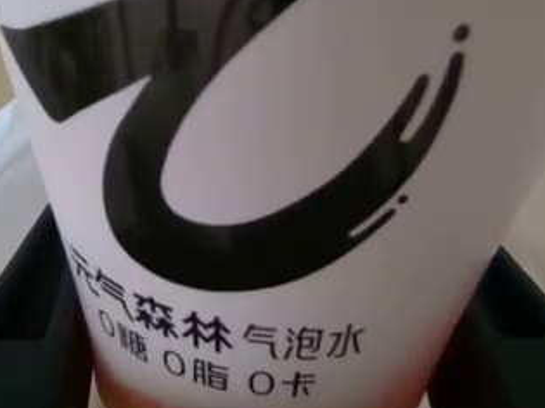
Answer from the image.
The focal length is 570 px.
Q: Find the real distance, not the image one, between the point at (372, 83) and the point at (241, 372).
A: Around 39 mm
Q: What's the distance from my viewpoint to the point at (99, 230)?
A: Around 65 mm
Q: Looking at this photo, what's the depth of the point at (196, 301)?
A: Around 66 mm
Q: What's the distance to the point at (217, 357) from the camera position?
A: Around 70 mm
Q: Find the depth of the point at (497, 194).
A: Around 65 mm
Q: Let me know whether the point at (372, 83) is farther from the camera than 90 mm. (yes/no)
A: No
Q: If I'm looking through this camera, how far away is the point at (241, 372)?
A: Around 71 mm
